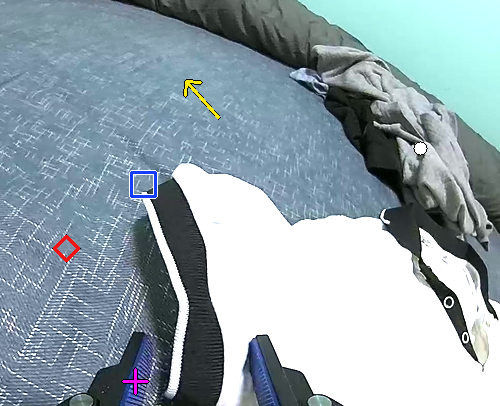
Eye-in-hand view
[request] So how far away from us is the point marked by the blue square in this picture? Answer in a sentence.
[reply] The scene depth at the point marked by the blue square is 8.1 inches.
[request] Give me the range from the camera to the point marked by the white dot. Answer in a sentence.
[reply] In this image, the depth of the point marked by the white dot is roughly 16.7 inches.
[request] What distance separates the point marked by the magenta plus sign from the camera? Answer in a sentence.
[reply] The camera is separated from the point marked by the magenta plus sign by 3.0 inches.
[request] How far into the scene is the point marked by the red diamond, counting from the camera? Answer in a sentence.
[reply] Looking through the camera, the point marked by the red diamond is about 5.6 inches away.
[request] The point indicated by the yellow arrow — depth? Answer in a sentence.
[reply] The picture puts the point indicated by the yellow arrow at a depth of 14.3 inches.
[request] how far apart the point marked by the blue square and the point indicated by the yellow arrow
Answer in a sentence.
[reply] The Euclidean distance from the point marked by the blue square to the point indicated by the yellow arrow measures 8.3 inches.
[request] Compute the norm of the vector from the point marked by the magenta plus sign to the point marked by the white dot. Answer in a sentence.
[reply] The segment joining the point marked by the magenta plus sign and the point marked by the white dot has a length of 18.6 inches.
